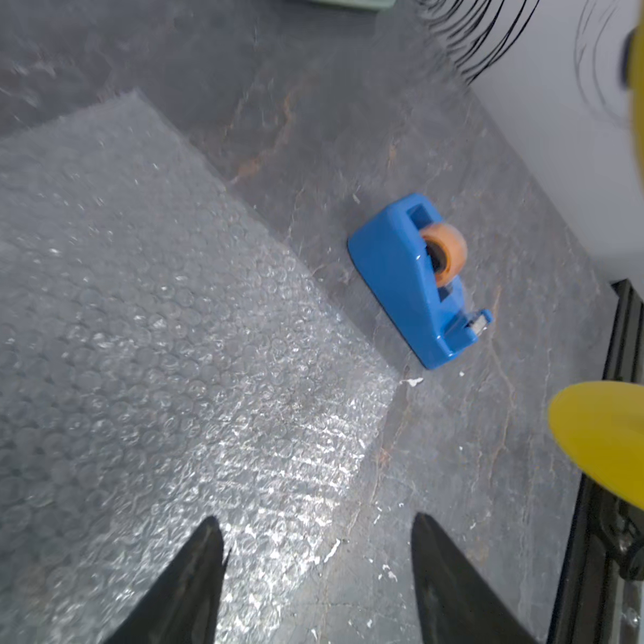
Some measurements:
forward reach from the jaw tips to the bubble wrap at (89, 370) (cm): 8
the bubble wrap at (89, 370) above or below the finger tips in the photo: above
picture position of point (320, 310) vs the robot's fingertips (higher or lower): higher
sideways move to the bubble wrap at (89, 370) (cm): 11 left
